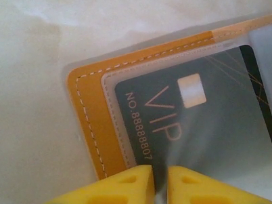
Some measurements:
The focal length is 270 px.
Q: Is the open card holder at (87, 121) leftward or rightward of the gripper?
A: left
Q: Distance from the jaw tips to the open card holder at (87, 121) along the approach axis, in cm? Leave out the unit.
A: 0.7
